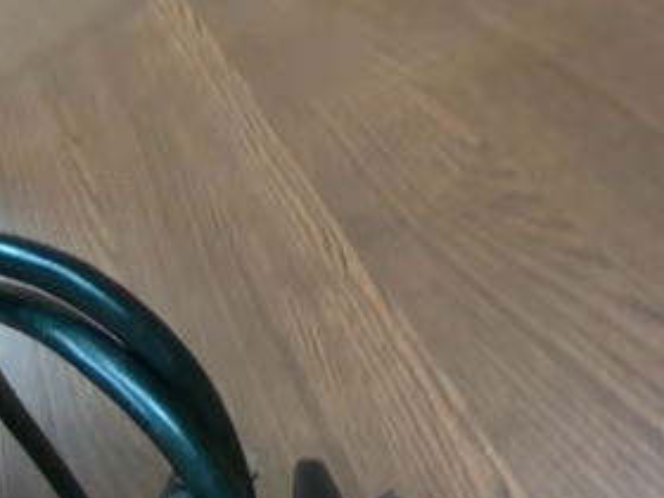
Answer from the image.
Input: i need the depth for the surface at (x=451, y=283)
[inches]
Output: 19.6in.
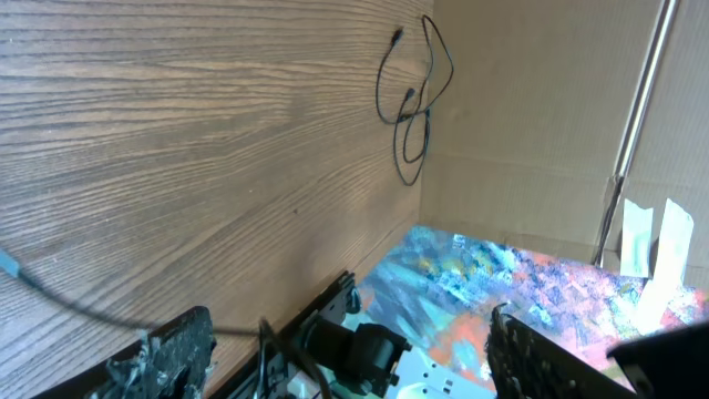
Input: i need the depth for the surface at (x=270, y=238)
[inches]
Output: 18.5in.
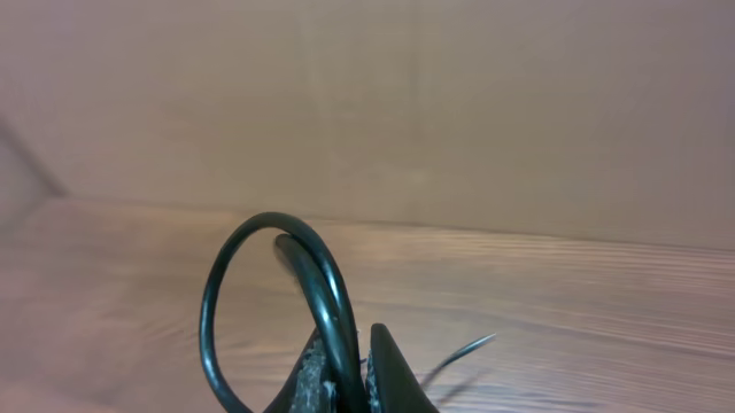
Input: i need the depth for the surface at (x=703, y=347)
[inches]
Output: 17.9in.
